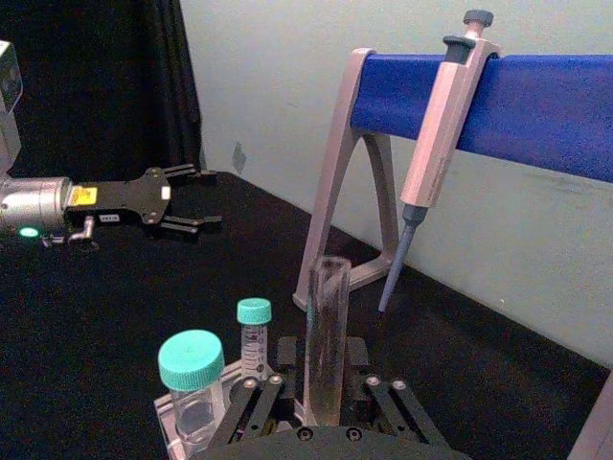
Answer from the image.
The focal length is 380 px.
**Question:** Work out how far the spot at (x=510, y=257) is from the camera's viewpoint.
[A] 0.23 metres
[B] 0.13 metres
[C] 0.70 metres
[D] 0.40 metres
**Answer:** [D]

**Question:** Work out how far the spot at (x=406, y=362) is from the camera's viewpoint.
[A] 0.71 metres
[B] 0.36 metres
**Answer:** [B]

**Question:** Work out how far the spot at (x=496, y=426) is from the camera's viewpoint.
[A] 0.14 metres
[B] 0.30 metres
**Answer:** [B]

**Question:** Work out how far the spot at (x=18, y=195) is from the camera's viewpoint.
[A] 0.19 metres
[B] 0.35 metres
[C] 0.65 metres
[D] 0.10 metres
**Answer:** [B]

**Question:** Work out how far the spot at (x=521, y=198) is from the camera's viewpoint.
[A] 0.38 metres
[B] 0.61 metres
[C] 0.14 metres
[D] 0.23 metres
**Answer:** [A]

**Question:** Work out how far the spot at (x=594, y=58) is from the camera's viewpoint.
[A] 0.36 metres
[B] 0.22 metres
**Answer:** [B]

